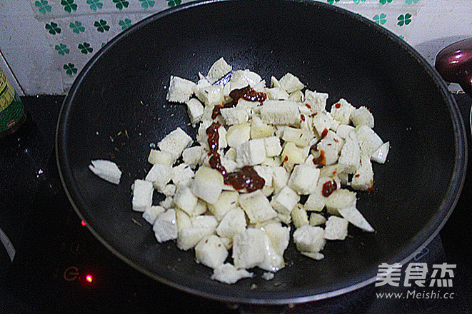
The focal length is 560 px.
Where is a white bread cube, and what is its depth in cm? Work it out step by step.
Location: (350, 154)
Opposite edges: (348, 173), (352, 132)
Size in pixels = sqrt((352 - 348)**2 + (173 - 132)**2) = 41 px
Real size ~ 3.1 cm
Depth = focal length * real size / size in pixels = 560 * 3.1 / 41 = 42.3 cm
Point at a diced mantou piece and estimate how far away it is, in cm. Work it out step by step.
Location: (280, 113)
Opposite edges: (260, 110), (298, 114)
Size in pixels = sqrt((298 - 260)**2 + (114 - 110)**2) = 38 px
Real size ~ 3.0 cm
Depth = focal length * real size / size in pixels = 560 * 3.0 / 38 = 44.2 cm
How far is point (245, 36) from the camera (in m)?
0.470
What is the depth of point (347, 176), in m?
0.433
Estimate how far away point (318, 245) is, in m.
0.397
